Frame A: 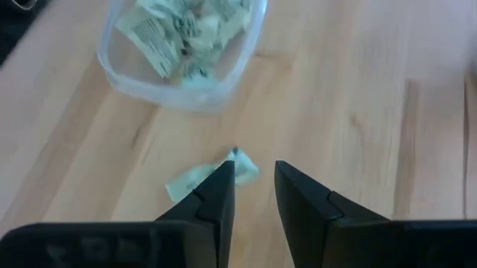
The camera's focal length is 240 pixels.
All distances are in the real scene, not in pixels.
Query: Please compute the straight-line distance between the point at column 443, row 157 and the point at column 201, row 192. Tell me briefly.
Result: Around 18.3 cm.
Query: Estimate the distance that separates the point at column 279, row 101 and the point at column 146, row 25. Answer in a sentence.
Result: It comes to 10.5 cm.
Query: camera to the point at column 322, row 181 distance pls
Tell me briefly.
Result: About 16.6 cm.
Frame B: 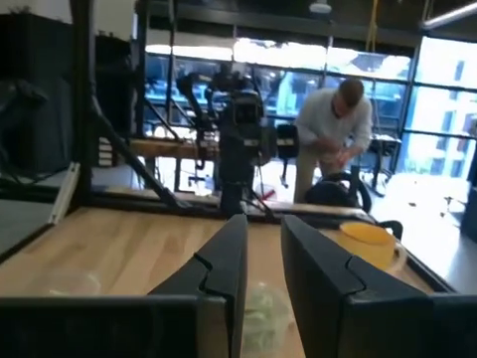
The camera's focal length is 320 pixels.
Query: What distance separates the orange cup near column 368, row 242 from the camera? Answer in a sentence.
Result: I'd estimate 48.6 cm.
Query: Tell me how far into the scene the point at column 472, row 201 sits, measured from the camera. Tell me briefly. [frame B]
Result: 320.9 cm, roughly.
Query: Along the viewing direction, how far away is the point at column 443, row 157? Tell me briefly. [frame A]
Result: 16.9 cm.
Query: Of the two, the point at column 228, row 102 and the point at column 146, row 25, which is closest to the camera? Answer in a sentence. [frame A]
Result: It looks like the point at column 146, row 25 is nearer.
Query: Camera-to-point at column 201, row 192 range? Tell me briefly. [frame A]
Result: Roughly 7.5 cm.
